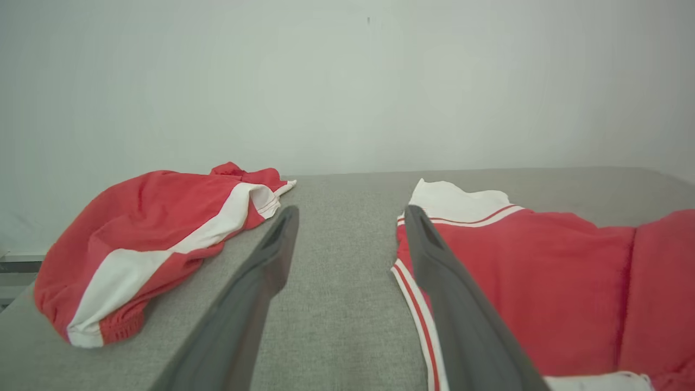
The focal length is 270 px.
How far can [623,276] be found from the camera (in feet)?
0.763

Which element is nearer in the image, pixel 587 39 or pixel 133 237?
pixel 133 237

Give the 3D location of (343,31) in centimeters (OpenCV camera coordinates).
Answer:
(-1.3, -33.8, 49.7)

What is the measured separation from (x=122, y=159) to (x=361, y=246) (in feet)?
2.026

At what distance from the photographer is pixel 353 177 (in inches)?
17.25

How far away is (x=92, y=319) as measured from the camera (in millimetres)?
173

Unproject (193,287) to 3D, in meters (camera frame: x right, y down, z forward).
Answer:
(-0.143, 0.072, 0.235)

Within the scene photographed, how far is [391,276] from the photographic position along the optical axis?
24.3cm

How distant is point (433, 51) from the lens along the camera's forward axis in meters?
0.527

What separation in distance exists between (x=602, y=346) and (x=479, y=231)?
13.5cm

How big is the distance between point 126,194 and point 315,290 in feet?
0.816

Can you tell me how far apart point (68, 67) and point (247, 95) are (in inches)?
13.78

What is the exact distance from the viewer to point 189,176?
1.048 ft

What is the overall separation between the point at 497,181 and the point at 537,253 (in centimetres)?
19.6

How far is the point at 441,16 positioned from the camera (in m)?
0.498

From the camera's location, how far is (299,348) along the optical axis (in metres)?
0.191

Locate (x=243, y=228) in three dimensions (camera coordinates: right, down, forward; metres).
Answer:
(-0.122, 0.023, 0.298)

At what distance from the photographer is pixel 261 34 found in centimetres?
48.7

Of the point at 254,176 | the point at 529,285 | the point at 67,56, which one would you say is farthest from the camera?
the point at 67,56

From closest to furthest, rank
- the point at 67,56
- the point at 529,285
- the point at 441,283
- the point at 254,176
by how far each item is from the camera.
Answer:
the point at 441,283, the point at 529,285, the point at 254,176, the point at 67,56

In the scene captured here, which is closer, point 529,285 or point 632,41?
point 529,285

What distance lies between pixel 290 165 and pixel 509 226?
1.533ft
